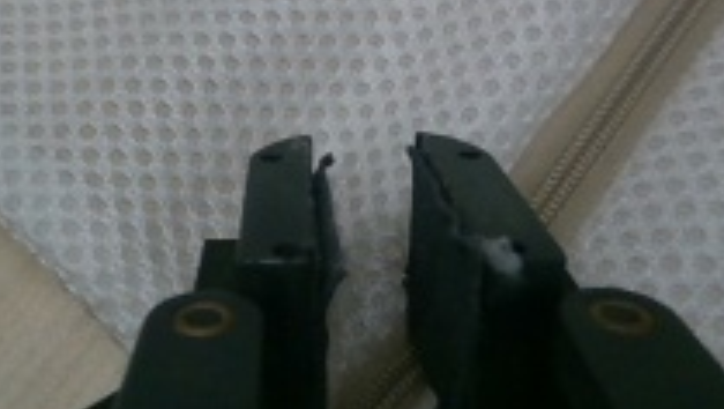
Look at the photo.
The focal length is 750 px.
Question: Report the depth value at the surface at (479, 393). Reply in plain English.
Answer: Roughly 0.078 metres from the viewpoint.

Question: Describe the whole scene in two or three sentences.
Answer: Two dark gripper jaws with worn inner edges reach in from the bottom of the view, with a gap between them. Below them lies a whitish mesh fabric crossed diagonally by a beige zipper. A plain light beige surface shows at the lower left.

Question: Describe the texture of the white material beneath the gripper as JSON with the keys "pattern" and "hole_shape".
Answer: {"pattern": "regular grid of small holes", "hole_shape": "roundish"}

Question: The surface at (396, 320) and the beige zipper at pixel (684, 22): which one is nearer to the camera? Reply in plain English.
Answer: Should be the surface at (396, 320).

